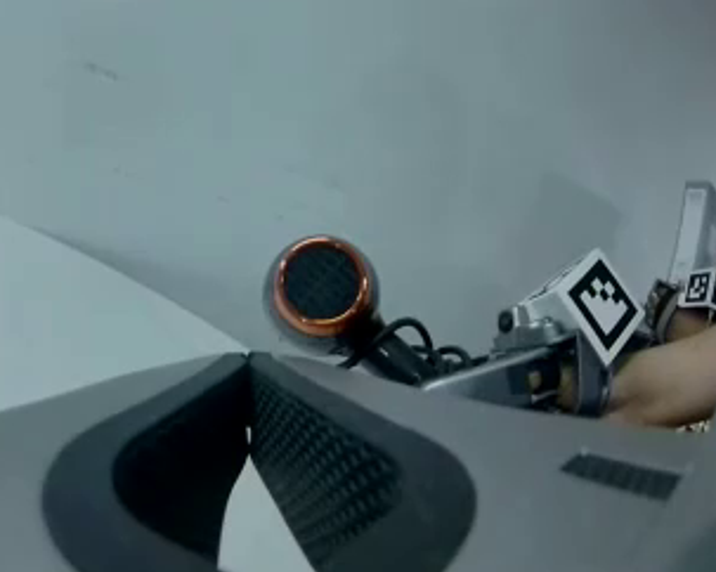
### how far away is the surface at column 206, row 86 from the surface at column 454, row 308
Measure in inches. Number only.
26.5

### Find the distance between the surface at column 280, row 244 and the camera. Measure in inches. Number only.
24.5

### Find the hair dryer. Give the pixel, then the depth in inches.
column 320, row 287, 8.8 in

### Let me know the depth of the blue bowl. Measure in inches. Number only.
not in view

